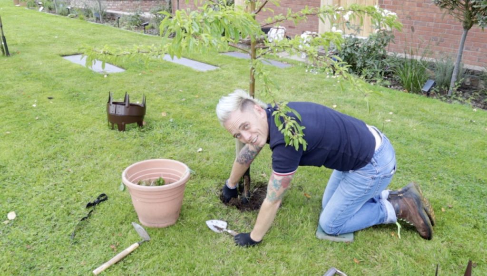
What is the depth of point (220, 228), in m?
2.86
